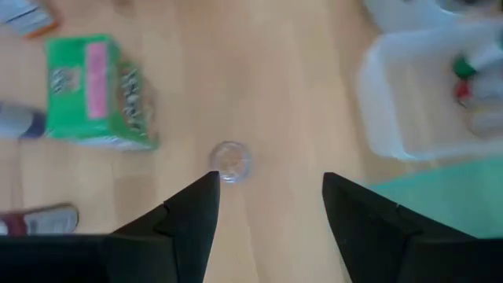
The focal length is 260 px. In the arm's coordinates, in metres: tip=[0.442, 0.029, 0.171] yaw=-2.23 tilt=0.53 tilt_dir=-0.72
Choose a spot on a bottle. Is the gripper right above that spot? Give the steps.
Bottle: pixel (21, 119)
Where the gripper would land: (254, 183)
Offset right in the image ~ -0.232 m
Offset up in the image ~ 0.062 m
Image right, in the arm's axes = (cos(yaw), sin(yaw)) = (cos(-2.23), sin(-2.23)) = (-0.612, -0.790)
Image up, in the arm's axes = (-sin(yaw), cos(yaw)) = (0.790, -0.612)
Move = offset right * image right + offset up * image up = -0.232 * (-0.612, -0.790) + 0.062 * (0.790, -0.612) = (0.191, 0.145) m
New position = tip + move = (0.442, 0.029) + (0.191, 0.145) = (0.633, 0.174) m
Length of the move = sqrt(0.191**2 + 0.145**2) = 0.240 m
Lined up (within 0.02 m)? 0.240 >= 0.02, so no
